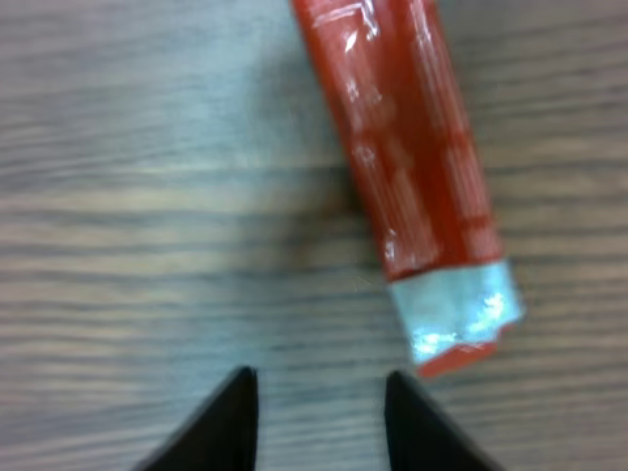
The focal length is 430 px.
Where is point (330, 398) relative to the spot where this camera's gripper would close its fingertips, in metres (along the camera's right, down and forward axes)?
(0.003, 0.018, 0.042)

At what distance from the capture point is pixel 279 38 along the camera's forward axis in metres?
0.10

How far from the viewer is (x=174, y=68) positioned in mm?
105

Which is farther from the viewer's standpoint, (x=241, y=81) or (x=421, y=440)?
(x=241, y=81)

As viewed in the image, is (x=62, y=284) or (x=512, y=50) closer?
(x=512, y=50)

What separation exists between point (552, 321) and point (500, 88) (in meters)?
0.07

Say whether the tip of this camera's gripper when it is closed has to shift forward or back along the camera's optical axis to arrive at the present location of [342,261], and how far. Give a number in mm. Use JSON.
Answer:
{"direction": "forward", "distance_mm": 26}

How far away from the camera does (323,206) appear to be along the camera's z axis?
4.57 inches

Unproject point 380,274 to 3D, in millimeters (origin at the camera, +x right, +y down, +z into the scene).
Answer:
(19, 11, 123)

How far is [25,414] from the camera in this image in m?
0.14

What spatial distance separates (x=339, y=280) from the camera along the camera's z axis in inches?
4.85

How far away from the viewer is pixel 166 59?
10.4cm

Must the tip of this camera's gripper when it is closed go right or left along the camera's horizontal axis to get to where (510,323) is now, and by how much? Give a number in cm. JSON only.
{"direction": "right", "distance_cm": 5.8}

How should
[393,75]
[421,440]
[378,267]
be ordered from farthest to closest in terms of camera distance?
[378,267], [393,75], [421,440]

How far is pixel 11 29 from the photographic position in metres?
0.10

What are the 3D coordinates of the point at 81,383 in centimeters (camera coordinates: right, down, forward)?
(-7.3, 4.7, 13.5)

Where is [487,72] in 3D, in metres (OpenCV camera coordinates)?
(0.044, -0.041, 0.105)

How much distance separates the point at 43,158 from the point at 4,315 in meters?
0.05

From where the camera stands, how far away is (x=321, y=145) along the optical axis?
0.364ft

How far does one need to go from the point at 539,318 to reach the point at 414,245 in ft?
0.17

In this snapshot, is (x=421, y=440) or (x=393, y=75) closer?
(x=421, y=440)

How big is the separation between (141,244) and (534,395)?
0.431ft

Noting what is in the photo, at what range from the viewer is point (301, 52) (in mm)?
104

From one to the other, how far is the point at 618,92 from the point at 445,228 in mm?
56

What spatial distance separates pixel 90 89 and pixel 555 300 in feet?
0.46

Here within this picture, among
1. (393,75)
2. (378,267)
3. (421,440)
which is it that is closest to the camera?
(421,440)

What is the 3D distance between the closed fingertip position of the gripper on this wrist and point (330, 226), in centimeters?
4.4
